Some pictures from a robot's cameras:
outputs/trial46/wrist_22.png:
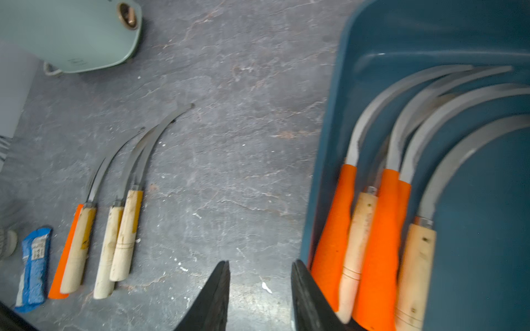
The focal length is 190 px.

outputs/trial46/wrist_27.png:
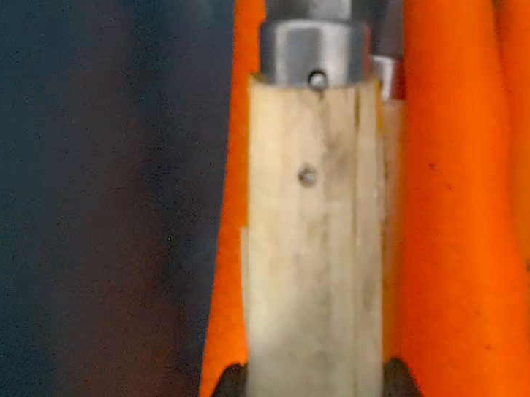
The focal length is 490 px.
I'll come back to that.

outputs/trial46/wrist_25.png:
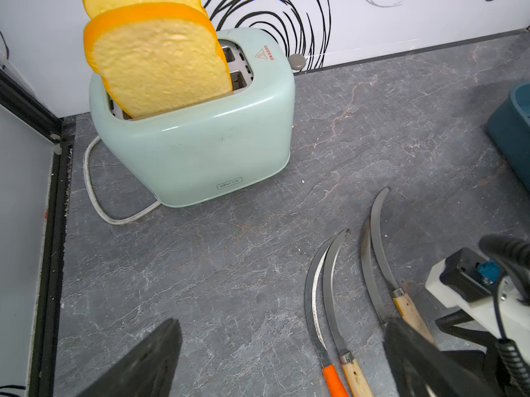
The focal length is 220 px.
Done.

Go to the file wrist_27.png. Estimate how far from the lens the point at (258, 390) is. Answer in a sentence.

The estimated depth of the point at (258, 390) from the camera is 8.0 centimeters.

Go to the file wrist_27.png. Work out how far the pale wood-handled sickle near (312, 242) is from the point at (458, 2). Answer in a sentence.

Going straight from the pale wood-handled sickle near (312, 242) to the point at (458, 2) covers 5.0 centimeters.

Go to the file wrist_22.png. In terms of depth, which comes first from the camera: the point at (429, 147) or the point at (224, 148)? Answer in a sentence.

Of the point at (429, 147) and the point at (224, 148), the lower depth value goes to the point at (429, 147).

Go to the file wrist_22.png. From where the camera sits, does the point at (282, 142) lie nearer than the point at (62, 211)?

yes

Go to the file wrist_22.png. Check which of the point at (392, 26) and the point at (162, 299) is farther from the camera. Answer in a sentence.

Seen from the camera, of the point at (392, 26) and the point at (162, 299) the further one is the point at (162, 299).

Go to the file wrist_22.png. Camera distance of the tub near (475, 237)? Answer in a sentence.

Looking through the camera, the tub near (475, 237) is about 18.3 centimeters away.

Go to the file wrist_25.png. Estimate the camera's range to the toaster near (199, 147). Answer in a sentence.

The toaster near (199, 147) is at a depth of 25.5 centimeters.

